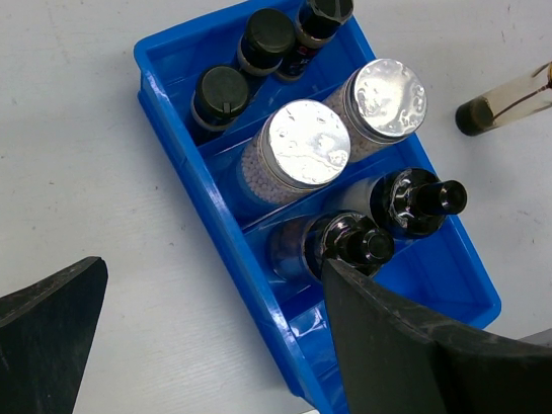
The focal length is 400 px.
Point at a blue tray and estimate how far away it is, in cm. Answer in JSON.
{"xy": [438, 271], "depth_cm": 39.4}
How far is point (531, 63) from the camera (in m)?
0.514
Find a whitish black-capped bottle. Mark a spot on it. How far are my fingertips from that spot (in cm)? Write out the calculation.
Where the fingertips would meet: pixel (212, 267), depth ≈ 14.9 cm
Whitish black-capped bottle: pixel (221, 96), depth ≈ 28.7 cm
Forward = object depth - fingertip depth = 28.7 - 14.9 = 13.8 cm
Right of the fingertips ≈ 0.2 cm
Down from the fingertips ≈ -10.8 cm
Straight-line distance = sqrt(forward^2 + right^2 + down^2) = sqrt(13.8^2 + 0.2^2 + (-10.8)^2) = 17.5 cm
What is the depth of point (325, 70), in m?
0.403
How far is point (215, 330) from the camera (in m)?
0.378
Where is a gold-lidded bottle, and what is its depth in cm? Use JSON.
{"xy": [530, 94], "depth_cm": 38.8}
